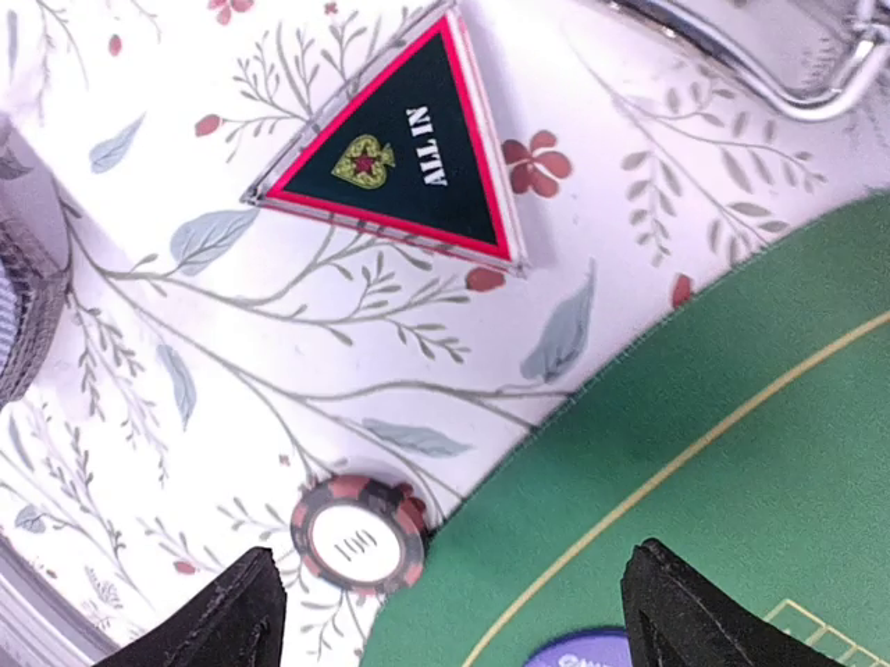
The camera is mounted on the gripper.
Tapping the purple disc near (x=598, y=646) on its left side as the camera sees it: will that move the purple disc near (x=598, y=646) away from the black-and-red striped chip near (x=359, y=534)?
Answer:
yes
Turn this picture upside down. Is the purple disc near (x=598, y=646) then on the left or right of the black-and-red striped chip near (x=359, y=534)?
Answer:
left
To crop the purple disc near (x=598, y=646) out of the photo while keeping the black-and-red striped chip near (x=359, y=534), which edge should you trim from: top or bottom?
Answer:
bottom
